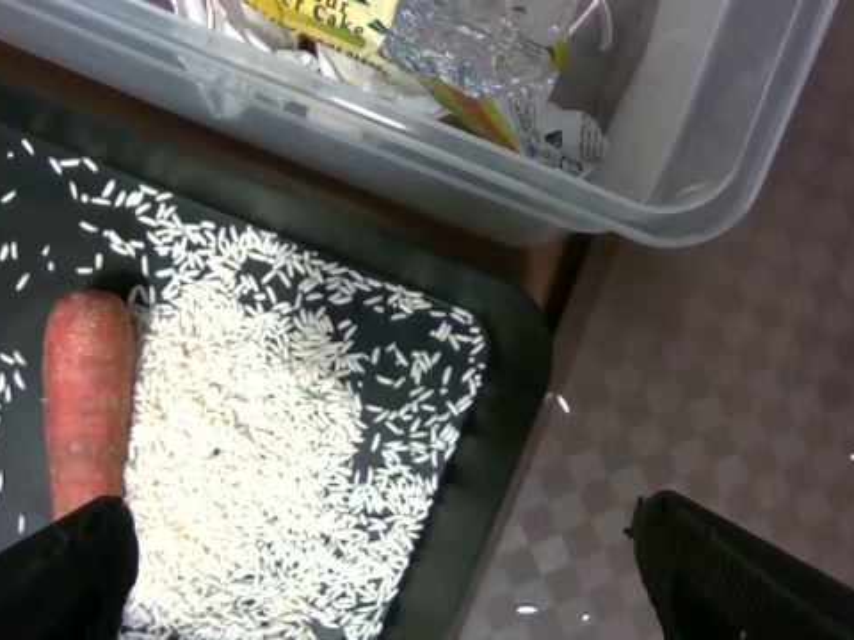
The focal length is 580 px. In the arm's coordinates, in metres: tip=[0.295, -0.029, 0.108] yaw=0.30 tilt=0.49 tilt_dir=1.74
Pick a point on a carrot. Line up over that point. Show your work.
Carrot: at (86, 400)
Where the gripper would land: (354, 423)
Gap right in the image ~ -0.085 m
Gap up in the image ~ 0.010 m
Image right, in the arm's axes = (cos(yaw), sin(yaw)) = (cos(0.30), sin(0.30)) = (0.955, 0.296)
Image up, in the arm's axes = (-sin(yaw), cos(yaw)) = (-0.296, 0.955)
Move = gap right * image right + gap up * image up = -0.085 * (0.955, 0.296) + 0.010 * (-0.296, 0.955) = (-0.084, -0.016) m
New position = tip + move = (0.295, -0.029) + (-0.084, -0.016) = (0.211, -0.045) m
Length of the move = sqrt((-0.084)**2 + (-0.016)**2) = 0.086 m
Lined up before moving (within 0.02 m)? 0.086 >= 0.02, so no
